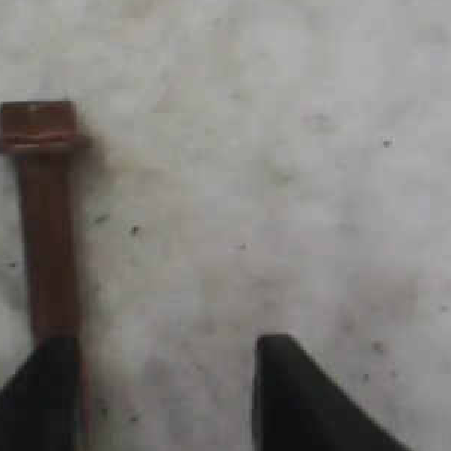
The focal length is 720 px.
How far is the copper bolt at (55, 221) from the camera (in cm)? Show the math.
Real span ~ 4.2 cm
Edge pixels: (26, 102), (79, 314)
Span in pixels = sqrt((79 - 26)**2 + (314 - 102)**2) = 219 px
Depth = focal length * real span / span in pixels = 720 * 4.2 / 219 = 13.8 cm
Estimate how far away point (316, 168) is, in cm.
15.0
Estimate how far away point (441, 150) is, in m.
0.152
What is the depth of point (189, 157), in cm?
14.8
